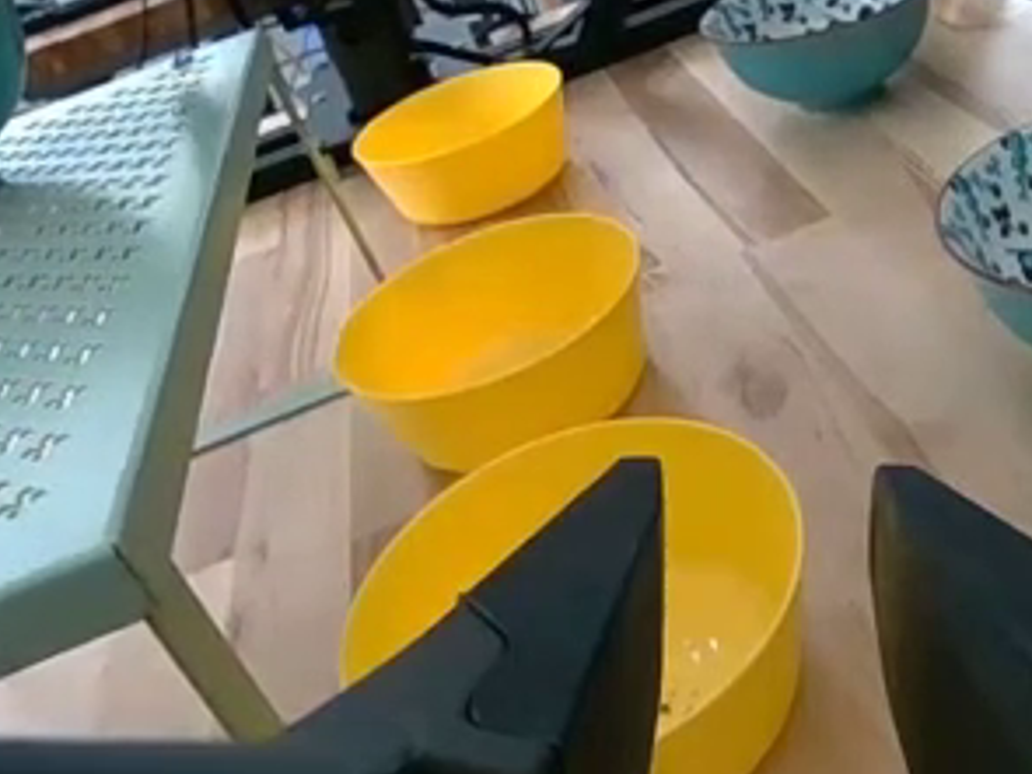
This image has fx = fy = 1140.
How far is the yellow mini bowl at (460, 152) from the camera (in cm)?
60.7
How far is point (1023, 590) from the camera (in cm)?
7.9
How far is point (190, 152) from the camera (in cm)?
31.4
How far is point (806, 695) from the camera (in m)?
0.296
